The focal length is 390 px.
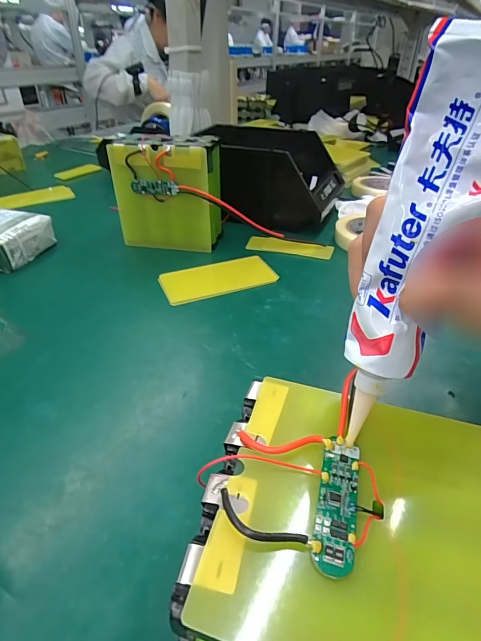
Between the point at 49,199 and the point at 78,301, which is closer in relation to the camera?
the point at 78,301

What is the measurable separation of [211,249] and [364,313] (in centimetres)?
40.3

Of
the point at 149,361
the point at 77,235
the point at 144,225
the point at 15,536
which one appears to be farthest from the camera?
the point at 77,235

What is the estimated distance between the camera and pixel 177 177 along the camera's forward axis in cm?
49.6

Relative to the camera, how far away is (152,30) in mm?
1415

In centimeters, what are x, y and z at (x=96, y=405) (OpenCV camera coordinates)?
(-12.2, 7.1, 32.6)

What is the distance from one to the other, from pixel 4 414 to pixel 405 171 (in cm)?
33.6

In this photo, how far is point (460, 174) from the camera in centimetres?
14.6

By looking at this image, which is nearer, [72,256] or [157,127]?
[72,256]

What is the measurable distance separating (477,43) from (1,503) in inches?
13.57

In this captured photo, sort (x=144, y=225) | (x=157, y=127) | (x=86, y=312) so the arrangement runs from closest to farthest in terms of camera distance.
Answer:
(x=86, y=312) < (x=144, y=225) < (x=157, y=127)

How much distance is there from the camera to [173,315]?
16.93 inches

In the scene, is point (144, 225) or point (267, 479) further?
point (144, 225)

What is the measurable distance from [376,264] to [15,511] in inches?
10.56

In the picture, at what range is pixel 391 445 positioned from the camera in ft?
0.686

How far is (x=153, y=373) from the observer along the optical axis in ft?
1.164

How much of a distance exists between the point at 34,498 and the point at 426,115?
308mm

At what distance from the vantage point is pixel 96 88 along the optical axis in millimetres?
1346

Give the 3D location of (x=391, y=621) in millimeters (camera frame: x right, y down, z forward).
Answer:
(58, 116, 152)

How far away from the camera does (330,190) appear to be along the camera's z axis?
2.029 ft

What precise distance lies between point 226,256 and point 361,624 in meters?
0.443

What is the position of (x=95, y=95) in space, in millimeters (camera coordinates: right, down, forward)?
(-528, -817, 1374)

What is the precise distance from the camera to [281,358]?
0.371 meters
